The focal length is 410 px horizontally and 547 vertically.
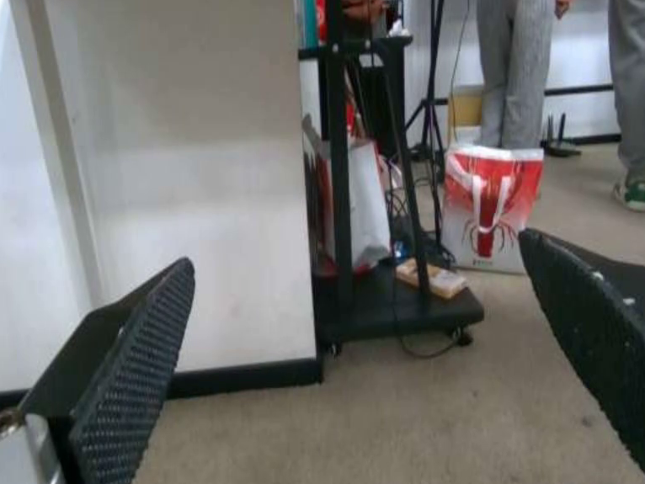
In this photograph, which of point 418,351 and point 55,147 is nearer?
point 55,147

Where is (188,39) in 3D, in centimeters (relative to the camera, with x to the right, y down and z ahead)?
(-24.9, -28.4, 75.9)

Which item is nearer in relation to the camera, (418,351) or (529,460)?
(529,460)

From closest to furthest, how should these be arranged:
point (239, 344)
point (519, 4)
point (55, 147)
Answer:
point (55, 147) < point (239, 344) < point (519, 4)

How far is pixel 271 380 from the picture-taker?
36.73 inches

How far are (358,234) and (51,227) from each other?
2.269ft

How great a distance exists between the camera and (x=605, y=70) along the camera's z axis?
112.98 inches

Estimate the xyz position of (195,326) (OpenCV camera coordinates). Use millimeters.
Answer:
(-272, 137, 897)

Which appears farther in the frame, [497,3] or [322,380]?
[497,3]

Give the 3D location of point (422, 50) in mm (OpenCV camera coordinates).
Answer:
(665, -949, 2693)

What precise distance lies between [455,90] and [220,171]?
1.585 m

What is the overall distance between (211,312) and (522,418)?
0.649 meters

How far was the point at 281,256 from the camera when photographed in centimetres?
87.4

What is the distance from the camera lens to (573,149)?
2766mm

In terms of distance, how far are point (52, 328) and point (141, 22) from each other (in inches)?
20.62

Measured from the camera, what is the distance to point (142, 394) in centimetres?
9.0

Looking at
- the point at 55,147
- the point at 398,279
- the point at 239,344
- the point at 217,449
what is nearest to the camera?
the point at 55,147

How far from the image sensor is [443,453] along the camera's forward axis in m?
0.757

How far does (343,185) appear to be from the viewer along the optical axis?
3.182 feet

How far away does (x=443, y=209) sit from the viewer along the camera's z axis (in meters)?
1.375

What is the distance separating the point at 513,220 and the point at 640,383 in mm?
1312

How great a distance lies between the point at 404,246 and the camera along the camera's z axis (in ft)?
4.339

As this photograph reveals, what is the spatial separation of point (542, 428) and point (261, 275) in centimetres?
59.1
